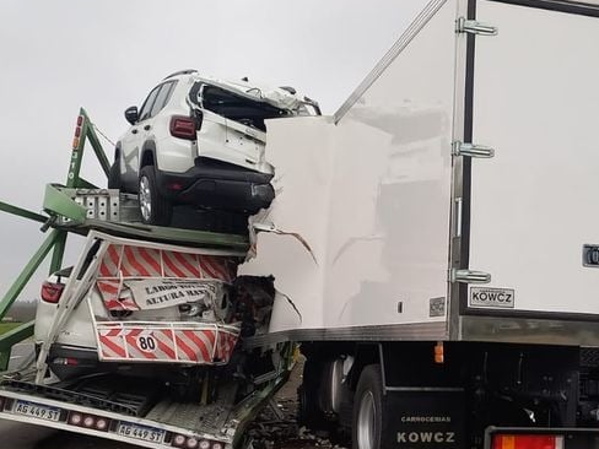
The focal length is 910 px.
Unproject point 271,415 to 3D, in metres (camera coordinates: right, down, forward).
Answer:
(-0.36, 2.59, 12.51)

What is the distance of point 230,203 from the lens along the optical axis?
1010 cm

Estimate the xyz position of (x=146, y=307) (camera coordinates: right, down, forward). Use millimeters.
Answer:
(-1487, 818, 9287)

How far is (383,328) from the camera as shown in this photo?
694 cm

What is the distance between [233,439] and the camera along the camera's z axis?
8398 millimetres

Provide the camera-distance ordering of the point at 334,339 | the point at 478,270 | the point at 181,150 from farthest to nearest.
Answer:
the point at 181,150 → the point at 334,339 → the point at 478,270

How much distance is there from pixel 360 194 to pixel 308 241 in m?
1.44

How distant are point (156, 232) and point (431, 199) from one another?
4121mm

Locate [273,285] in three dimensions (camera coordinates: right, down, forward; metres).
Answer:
(-0.27, 0.65, 9.92)

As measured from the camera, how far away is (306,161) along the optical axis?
970 centimetres

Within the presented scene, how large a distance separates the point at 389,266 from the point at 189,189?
363 centimetres

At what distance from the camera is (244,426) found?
9.02 m

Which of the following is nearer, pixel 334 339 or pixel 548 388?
pixel 548 388

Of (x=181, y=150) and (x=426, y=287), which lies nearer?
(x=426, y=287)

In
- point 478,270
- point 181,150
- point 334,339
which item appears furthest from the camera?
point 181,150

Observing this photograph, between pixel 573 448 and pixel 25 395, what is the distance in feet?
16.8

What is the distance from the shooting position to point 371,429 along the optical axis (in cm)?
736

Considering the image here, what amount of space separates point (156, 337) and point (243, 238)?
1584mm

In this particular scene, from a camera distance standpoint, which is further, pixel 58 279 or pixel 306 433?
pixel 306 433

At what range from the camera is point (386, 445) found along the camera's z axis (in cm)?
684

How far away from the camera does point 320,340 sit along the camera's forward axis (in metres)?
8.85

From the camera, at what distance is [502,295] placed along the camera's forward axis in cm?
548

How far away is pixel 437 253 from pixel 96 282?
14.5ft
